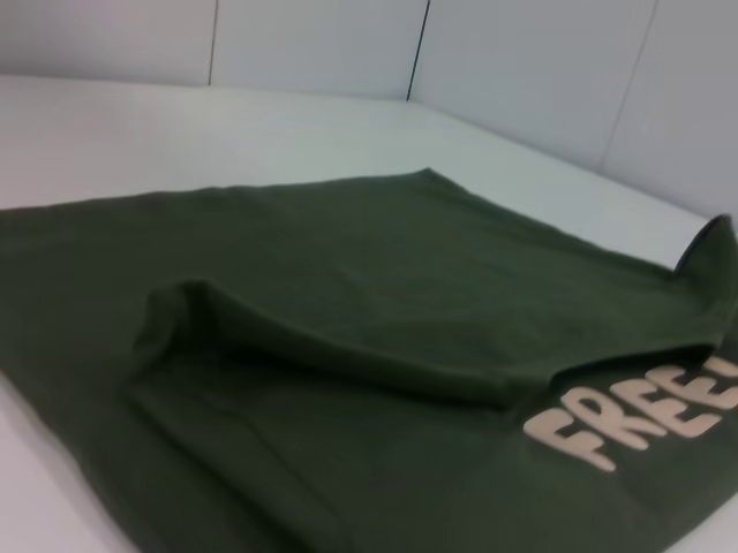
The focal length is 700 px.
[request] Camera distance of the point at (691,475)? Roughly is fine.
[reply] 34 centimetres.
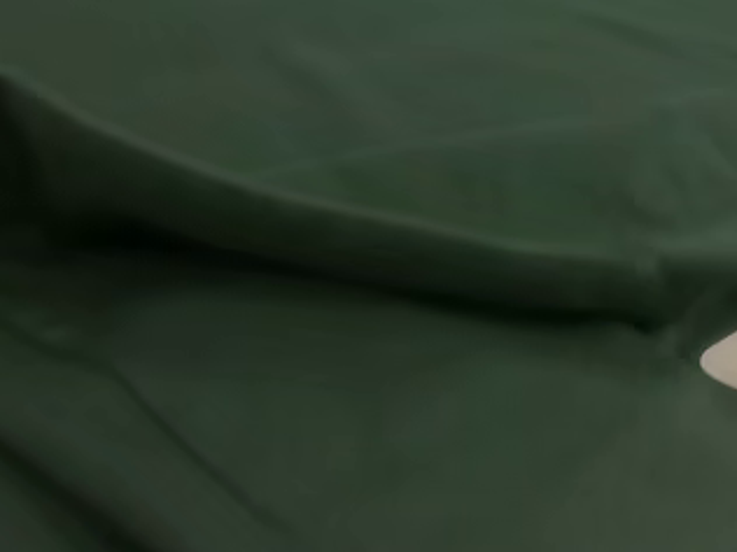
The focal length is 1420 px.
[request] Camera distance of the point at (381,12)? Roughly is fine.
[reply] 50 centimetres.
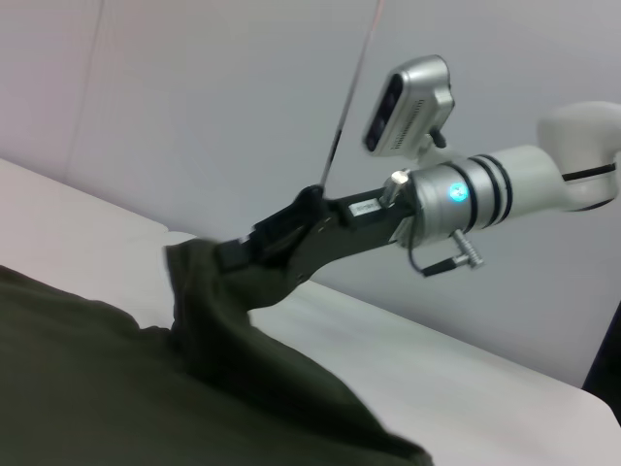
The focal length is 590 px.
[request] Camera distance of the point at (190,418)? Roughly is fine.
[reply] 38 centimetres.
